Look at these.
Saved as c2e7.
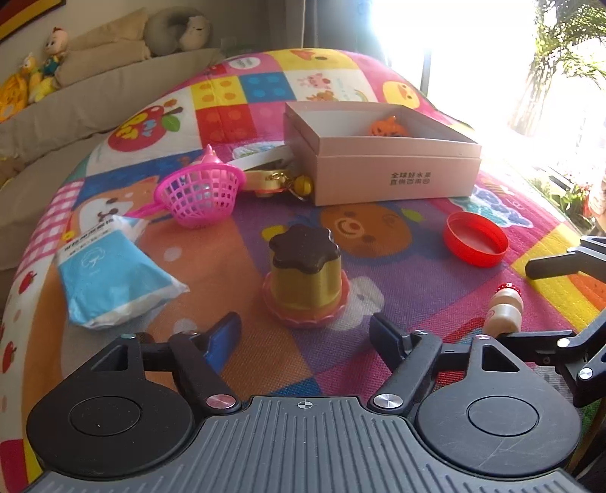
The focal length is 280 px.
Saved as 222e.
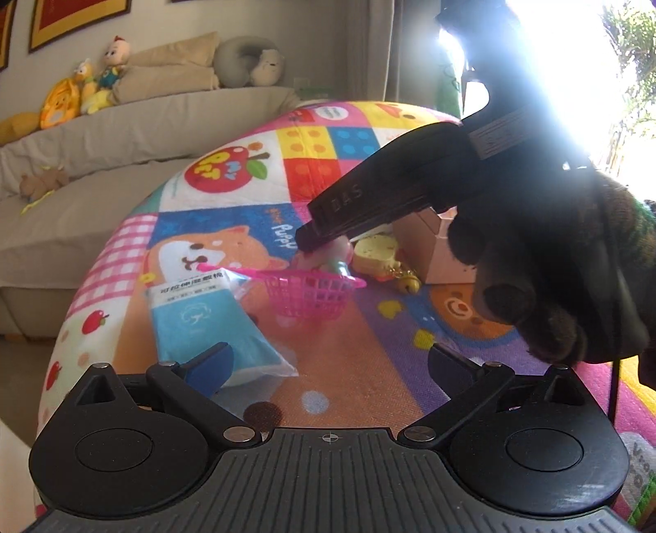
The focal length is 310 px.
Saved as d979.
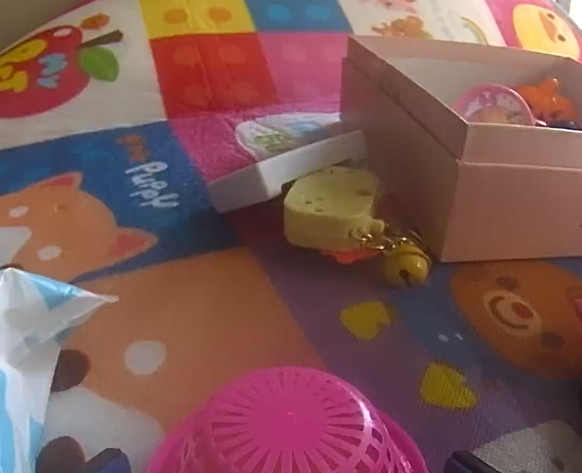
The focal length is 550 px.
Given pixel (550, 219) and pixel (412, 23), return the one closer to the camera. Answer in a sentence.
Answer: Weighing pixel (550, 219) against pixel (412, 23) for camera distance, the nearer is pixel (550, 219).
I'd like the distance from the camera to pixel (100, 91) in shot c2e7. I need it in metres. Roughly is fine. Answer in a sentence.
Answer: Measured from the camera, pixel (100, 91) in shot c2e7 is 0.83 m away.
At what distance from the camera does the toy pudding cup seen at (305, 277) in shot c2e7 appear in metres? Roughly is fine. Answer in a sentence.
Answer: Along the camera's viewing axis, the toy pudding cup seen at (305, 277) in shot c2e7 is 0.15 m out.
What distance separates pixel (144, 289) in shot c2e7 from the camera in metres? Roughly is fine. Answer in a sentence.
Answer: The camera depth at pixel (144, 289) in shot c2e7 is 0.15 m.
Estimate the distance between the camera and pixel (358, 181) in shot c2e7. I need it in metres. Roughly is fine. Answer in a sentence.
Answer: Pixel (358, 181) in shot c2e7 sits 0.26 m from the camera.
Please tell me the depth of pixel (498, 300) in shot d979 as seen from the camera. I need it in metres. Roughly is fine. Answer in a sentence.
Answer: In camera coordinates, pixel (498, 300) in shot d979 has a depth of 0.23 m.
